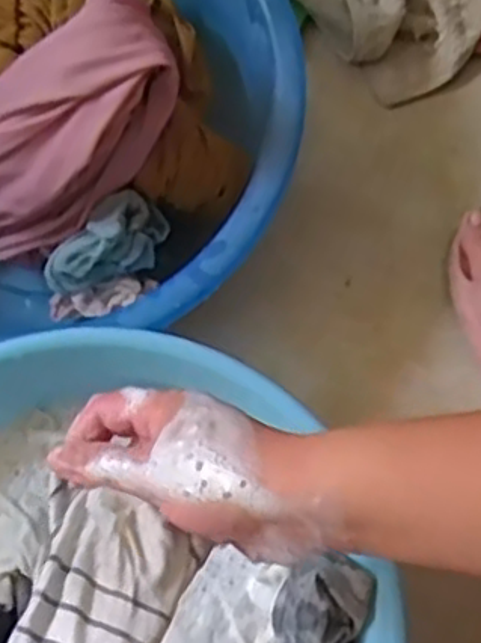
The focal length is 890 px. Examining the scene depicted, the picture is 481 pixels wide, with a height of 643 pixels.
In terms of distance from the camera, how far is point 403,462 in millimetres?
323

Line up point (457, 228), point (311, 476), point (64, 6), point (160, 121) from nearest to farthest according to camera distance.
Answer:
point (311, 476) < point (160, 121) < point (64, 6) < point (457, 228)

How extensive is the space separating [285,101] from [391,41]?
0.610 feet

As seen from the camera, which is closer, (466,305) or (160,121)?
(160,121)

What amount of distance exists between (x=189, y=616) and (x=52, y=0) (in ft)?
1.345

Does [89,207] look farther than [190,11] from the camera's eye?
No

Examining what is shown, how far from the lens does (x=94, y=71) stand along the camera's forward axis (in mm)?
506

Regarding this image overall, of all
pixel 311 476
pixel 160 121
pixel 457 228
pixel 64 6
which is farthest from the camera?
pixel 457 228

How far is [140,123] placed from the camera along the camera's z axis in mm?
545

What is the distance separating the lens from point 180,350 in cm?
52.4

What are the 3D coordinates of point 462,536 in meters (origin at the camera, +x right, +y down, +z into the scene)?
(0.082, 0.079, 0.321)

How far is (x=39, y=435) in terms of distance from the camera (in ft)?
1.861

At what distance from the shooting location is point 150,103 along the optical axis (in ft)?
1.750

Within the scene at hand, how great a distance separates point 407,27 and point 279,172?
24.4 cm

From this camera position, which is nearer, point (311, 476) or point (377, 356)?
point (311, 476)

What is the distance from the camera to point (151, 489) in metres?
0.363

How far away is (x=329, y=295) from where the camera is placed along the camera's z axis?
0.670 m

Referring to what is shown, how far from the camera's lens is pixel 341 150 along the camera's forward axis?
0.710 metres

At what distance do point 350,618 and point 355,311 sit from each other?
247 mm

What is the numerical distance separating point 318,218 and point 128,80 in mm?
229

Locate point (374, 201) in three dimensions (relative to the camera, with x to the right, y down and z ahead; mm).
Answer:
(107, -95, 700)

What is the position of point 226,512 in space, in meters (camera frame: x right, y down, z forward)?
(-0.005, 0.074, 0.345)

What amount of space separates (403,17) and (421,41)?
0.079 feet
